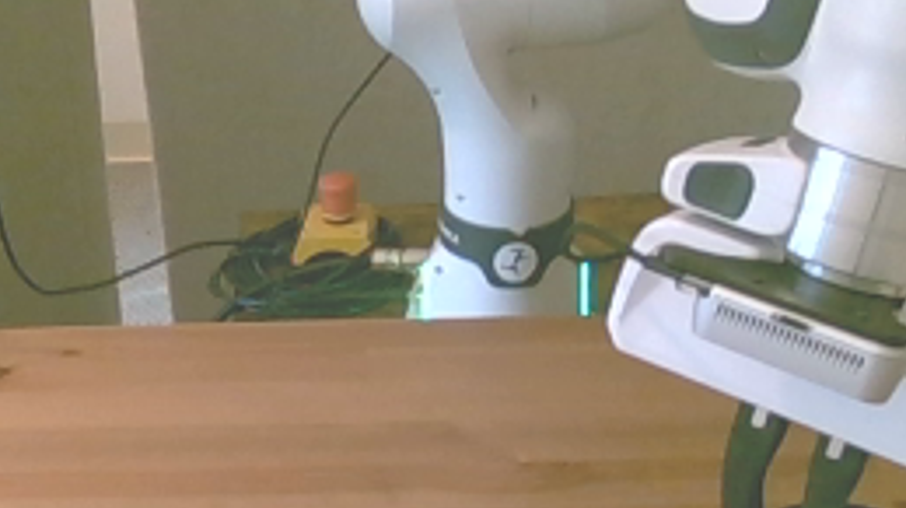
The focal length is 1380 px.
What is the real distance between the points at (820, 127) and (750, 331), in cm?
9.9
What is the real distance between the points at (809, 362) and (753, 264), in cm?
4.9
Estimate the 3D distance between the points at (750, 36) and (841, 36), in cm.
4.4
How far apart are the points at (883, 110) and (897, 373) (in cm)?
11.2
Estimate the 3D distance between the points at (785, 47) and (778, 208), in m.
0.065
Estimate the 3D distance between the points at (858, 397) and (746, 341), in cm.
5.3
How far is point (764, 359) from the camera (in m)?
0.608
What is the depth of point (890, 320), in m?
0.570
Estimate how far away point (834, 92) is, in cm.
54.3
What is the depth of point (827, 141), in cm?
54.3
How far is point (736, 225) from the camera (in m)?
0.583
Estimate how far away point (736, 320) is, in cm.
61.1
